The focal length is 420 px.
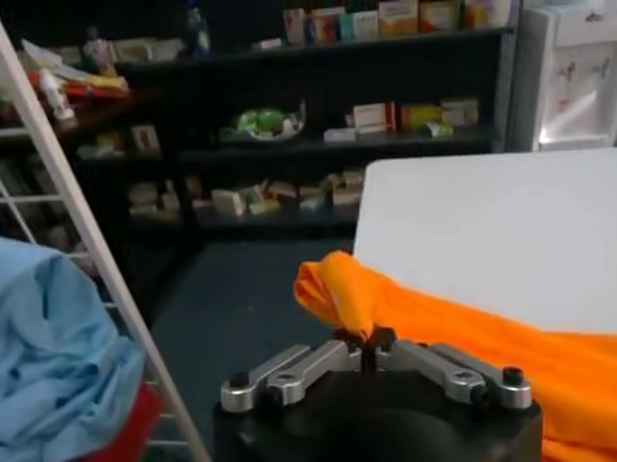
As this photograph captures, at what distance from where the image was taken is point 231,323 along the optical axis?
157.5 cm

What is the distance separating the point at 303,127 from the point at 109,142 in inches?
37.39

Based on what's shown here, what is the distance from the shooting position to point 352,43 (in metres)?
1.516

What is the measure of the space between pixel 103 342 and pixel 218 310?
1312mm

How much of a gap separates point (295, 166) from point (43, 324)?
173.2 cm

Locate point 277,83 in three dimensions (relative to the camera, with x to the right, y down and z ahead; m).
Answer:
(-0.134, -0.645, 1.839)

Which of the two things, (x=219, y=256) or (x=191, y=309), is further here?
(x=219, y=256)

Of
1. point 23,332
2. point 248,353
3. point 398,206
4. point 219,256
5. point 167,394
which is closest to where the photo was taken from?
point 23,332

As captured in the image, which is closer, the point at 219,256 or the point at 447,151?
the point at 447,151

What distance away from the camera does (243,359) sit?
1.415 meters

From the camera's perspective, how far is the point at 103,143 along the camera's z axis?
2.075 meters

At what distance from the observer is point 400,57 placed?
1.687 metres

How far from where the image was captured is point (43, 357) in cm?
35.8

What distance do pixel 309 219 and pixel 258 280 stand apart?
36.9 centimetres

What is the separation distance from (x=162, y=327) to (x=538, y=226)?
4.879 ft

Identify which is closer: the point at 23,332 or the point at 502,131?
the point at 23,332

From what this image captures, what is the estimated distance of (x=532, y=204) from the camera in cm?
47.7

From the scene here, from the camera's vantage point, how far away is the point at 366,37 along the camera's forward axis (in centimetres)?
159.2

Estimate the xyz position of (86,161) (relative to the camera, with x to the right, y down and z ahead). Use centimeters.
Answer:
(-100.6, -31.6, 196.1)

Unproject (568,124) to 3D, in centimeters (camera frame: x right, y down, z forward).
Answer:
(93.8, -38.3, 142.5)

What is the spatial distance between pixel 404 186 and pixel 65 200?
399 mm

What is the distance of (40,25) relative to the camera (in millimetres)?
1916

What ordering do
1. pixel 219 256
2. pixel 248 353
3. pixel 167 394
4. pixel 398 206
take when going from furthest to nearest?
pixel 219 256 > pixel 248 353 > pixel 398 206 > pixel 167 394
